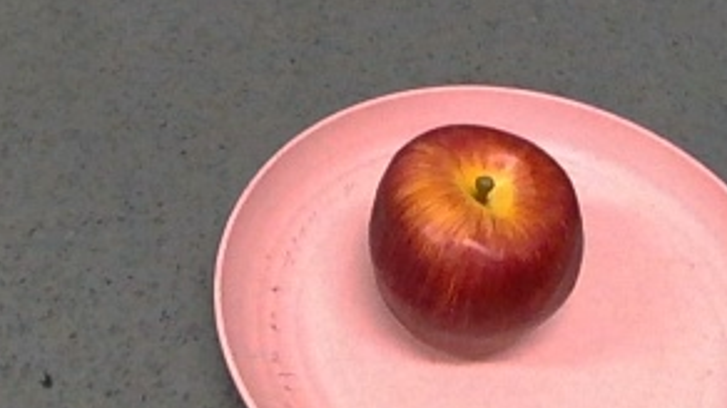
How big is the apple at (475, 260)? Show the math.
Physical size ~ 8.0 cm
Opposite edges: (475, 125), (475, 342)
Size in the image = 342 - 125 = 217 px
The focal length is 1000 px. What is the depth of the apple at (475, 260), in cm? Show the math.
Distance from the camera = focal length * physical size / size in the image = 1000 * 8.0 / 217 = 36.9 cm
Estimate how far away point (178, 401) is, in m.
0.373
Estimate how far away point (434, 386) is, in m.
0.374
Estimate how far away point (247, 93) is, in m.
0.510
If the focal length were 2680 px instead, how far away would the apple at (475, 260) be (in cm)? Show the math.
Distance from the camera = focal length * physical size / size in the image = 2680 * 8.0 / 217 = 98.8 cm
